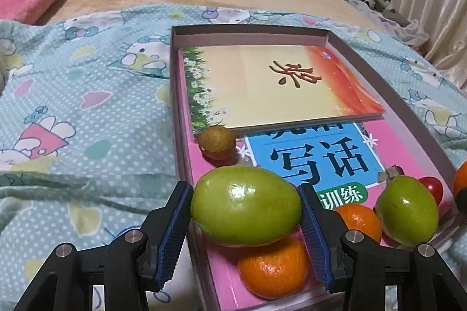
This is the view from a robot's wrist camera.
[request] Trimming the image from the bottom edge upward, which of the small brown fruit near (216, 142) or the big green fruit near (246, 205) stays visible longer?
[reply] The small brown fruit.
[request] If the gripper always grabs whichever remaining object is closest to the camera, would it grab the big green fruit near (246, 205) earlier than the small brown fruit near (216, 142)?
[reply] Yes.
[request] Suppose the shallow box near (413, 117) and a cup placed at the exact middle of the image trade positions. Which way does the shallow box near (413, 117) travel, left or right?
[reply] Left.
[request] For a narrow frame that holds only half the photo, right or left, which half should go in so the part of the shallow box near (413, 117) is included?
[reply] Right.
